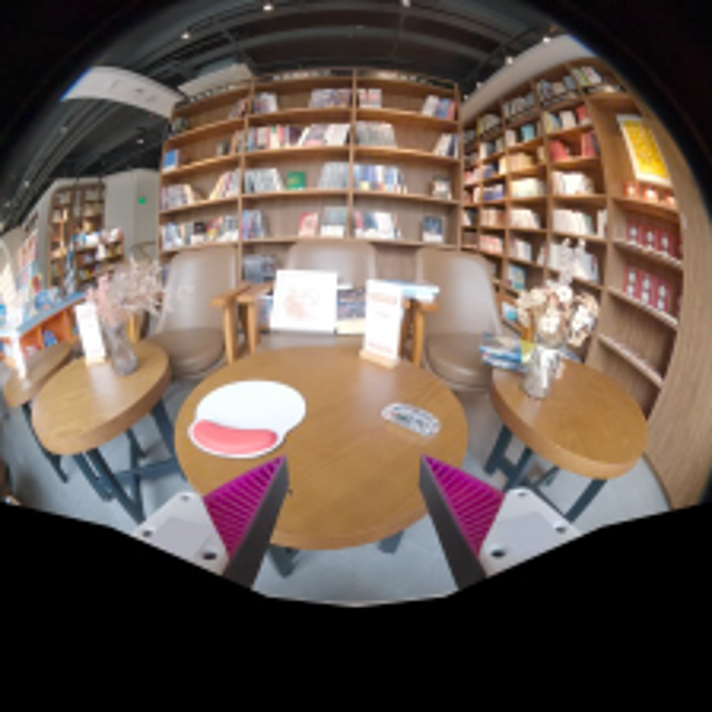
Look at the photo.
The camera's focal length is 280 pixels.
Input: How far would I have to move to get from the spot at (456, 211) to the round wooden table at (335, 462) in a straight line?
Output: about 224.2 cm
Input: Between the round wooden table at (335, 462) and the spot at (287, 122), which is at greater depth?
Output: the spot at (287, 122)
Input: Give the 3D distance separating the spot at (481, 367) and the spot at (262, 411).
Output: about 81.1 cm
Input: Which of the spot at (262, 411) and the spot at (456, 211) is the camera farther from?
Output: the spot at (456, 211)
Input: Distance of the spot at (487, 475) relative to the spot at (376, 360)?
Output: about 75.4 cm
